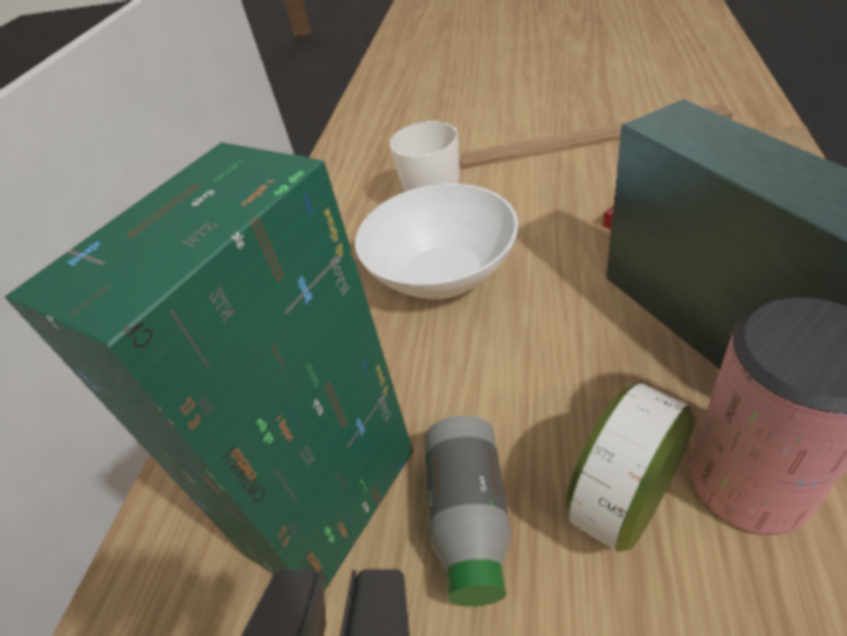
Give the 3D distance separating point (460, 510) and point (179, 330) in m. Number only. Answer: 0.179
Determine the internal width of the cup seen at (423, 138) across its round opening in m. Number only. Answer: 0.062
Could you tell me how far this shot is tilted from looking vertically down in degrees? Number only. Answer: 46
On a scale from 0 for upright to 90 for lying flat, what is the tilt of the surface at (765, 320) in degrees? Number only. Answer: 90
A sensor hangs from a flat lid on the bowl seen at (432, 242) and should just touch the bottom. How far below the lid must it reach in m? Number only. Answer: 0.045
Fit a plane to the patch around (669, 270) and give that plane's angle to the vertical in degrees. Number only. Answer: 0
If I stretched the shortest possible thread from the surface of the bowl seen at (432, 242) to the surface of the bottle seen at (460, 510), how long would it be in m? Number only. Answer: 0.115
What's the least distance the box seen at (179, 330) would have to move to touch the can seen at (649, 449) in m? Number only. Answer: 0.108
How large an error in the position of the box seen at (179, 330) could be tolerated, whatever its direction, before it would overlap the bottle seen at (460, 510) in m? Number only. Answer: 0.012
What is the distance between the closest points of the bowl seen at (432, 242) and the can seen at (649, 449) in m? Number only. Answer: 0.147
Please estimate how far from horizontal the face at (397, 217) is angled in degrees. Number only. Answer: 60
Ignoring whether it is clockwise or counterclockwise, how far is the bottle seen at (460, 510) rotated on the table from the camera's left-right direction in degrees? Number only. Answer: 87
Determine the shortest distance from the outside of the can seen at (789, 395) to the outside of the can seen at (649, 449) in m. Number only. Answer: 0.004
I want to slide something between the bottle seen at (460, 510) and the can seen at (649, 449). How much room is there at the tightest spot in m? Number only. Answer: 0.031
